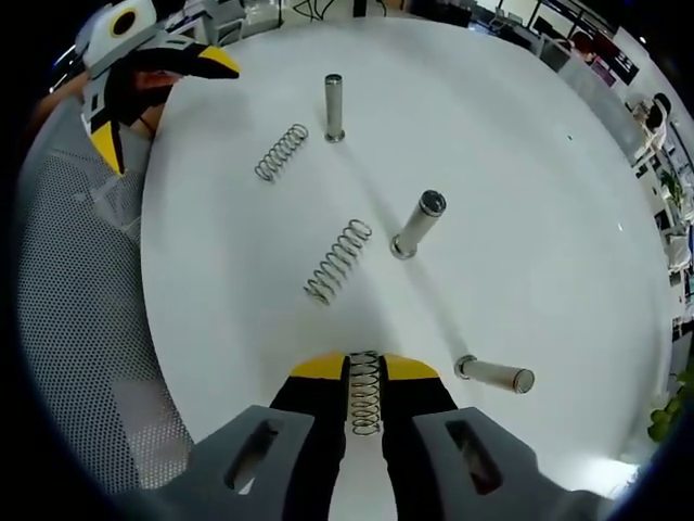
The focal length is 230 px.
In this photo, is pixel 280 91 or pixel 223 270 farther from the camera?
pixel 280 91

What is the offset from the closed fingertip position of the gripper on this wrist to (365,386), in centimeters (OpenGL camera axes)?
(0.1, -0.9, 1.5)

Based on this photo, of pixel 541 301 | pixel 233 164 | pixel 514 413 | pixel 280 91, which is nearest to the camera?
pixel 514 413

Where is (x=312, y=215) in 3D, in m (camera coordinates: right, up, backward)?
(-0.028, 0.027, -0.147)

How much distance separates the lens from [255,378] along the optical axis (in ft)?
0.373

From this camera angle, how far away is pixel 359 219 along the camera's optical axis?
147 millimetres

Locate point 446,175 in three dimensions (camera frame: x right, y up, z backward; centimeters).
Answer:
(7.1, 6.4, -16.3)

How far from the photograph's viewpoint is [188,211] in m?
0.145

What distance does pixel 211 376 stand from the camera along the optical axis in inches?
4.37

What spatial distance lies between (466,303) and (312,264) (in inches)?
3.94

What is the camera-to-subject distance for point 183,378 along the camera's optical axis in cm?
10.8

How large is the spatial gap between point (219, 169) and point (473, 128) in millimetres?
243

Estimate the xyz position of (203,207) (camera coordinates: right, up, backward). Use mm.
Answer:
(-117, 37, -146)

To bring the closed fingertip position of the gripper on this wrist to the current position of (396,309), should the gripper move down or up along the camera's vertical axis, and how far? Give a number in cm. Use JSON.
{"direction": "up", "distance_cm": 3.1}

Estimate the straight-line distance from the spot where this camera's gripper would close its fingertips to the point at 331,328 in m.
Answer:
0.028

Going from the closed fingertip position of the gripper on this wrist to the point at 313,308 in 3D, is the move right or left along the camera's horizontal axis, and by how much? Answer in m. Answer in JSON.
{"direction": "left", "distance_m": 0.028}

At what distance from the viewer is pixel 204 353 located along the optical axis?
0.378 ft

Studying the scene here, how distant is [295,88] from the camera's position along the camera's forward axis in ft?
0.639

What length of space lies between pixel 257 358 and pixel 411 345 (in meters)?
0.091

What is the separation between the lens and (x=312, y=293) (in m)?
0.131

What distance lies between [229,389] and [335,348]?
0.075m

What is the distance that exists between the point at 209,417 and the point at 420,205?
0.179 m

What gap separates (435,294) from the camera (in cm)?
13.4

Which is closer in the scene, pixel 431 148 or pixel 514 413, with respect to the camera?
pixel 514 413

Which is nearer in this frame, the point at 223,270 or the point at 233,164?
the point at 223,270

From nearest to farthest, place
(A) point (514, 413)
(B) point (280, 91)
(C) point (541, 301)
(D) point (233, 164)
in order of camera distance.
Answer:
(A) point (514, 413), (C) point (541, 301), (D) point (233, 164), (B) point (280, 91)

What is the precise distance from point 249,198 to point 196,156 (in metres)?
0.090
